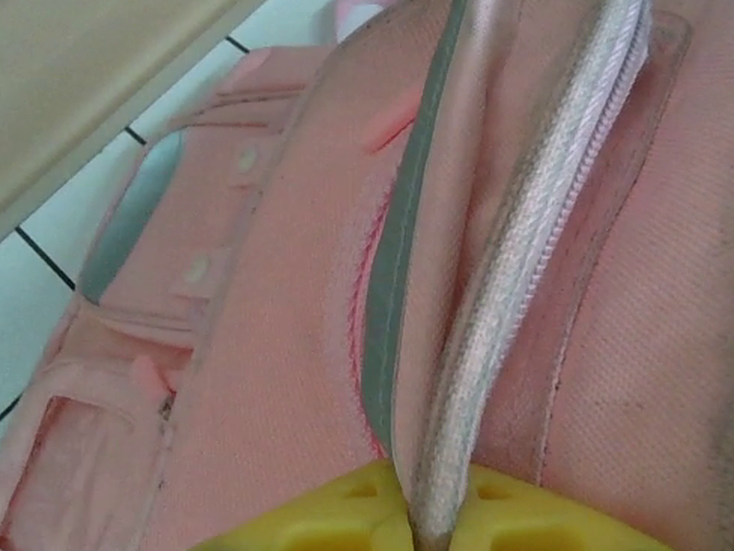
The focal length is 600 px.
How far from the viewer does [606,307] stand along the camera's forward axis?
86 mm

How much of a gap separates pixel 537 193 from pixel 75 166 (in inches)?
16.80

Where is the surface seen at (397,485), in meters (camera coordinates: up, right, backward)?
(-0.028, 0.004, -0.080)

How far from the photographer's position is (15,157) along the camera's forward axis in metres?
0.424

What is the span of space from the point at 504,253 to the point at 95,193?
40.1 cm

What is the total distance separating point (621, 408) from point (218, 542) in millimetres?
54

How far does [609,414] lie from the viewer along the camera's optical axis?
0.080m

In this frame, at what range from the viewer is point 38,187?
0.430 m

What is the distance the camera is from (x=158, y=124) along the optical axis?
16.84 inches

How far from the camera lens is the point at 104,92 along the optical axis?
0.442m

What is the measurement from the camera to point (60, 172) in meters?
0.431

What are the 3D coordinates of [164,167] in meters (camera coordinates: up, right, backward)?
(0.068, -0.127, -0.382)

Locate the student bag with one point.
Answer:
(280, 347)

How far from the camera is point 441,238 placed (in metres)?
0.091

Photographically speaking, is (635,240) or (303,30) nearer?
(635,240)

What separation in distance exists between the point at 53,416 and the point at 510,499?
314 mm

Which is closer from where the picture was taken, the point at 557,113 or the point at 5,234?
the point at 557,113
